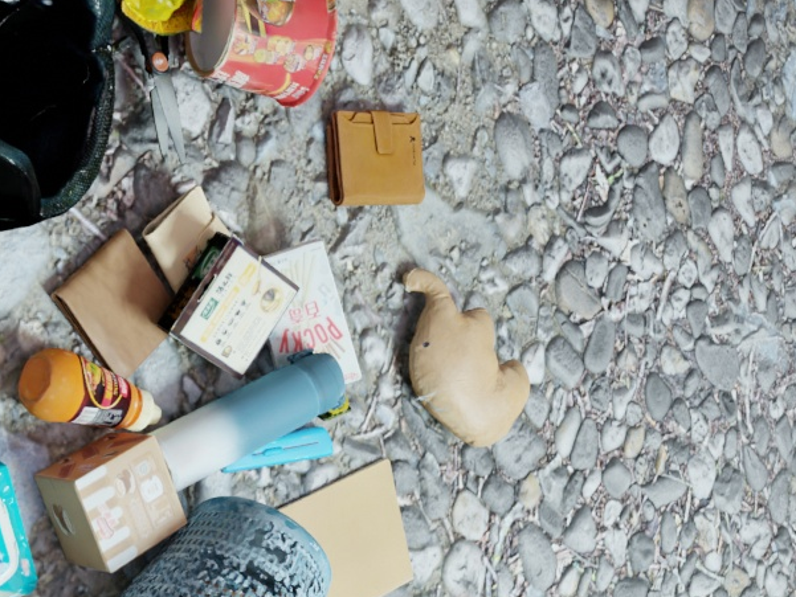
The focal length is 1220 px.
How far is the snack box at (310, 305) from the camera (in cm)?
127.4
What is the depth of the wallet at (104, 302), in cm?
116.3
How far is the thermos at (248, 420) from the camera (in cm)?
120.2
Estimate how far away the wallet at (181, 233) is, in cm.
119.9
